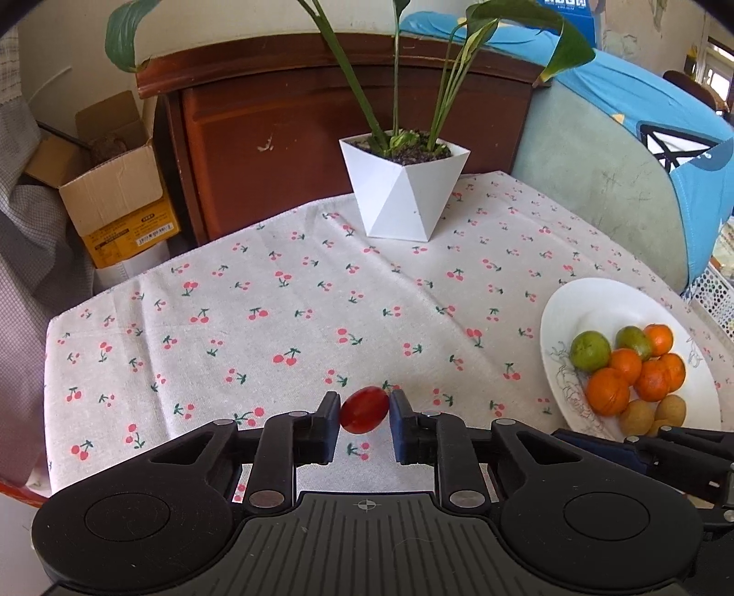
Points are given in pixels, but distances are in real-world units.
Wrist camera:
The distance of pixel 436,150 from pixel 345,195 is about 110 mm.
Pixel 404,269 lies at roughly 275 mm from the camera.
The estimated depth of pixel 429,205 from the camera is 278 mm.
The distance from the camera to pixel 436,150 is 263 mm.
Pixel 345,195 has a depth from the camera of 336 mm.
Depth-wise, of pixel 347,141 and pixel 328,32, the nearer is pixel 328,32.
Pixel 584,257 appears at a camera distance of 310 mm.
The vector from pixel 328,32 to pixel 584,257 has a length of 323 mm.
